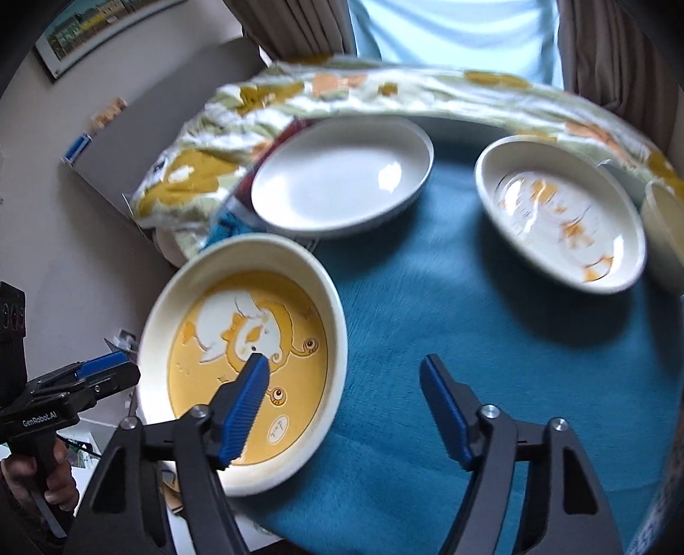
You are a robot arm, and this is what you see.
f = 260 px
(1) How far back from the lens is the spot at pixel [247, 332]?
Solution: Close to 201 millimeters.
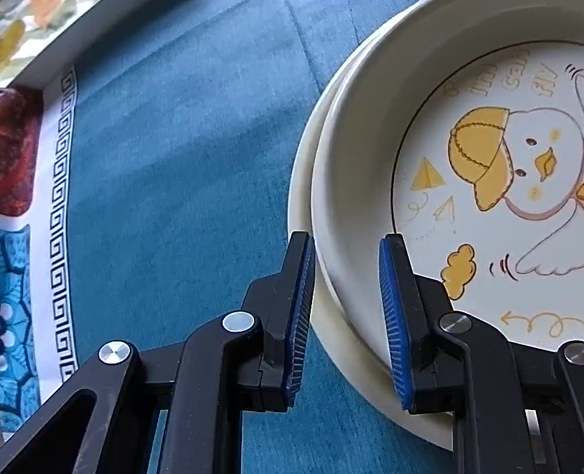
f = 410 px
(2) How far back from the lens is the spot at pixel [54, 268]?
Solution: Close to 287 millimeters.
